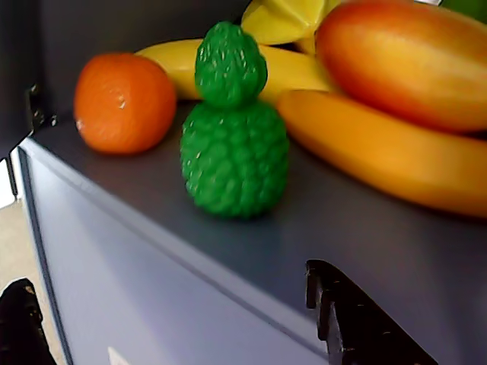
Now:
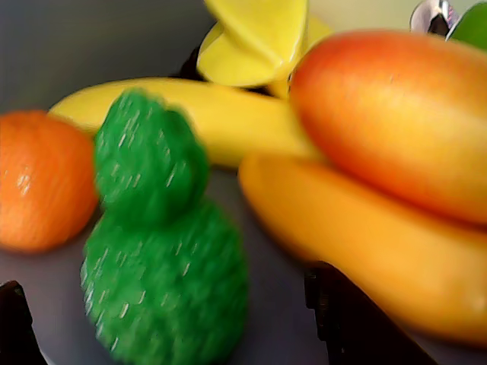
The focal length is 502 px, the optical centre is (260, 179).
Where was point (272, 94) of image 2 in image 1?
[300, 50]
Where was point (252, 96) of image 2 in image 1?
[285, 50]
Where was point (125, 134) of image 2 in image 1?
[219, 47]
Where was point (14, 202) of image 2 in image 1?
[116, 113]
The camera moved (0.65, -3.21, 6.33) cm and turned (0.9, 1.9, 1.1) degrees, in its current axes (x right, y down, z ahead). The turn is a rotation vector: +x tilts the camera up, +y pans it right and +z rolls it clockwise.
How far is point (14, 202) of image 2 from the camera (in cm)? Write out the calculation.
In image 1: (116, 113)
Lens distortion: too large to triangulate
Depth by eye ≈ 15.3 cm
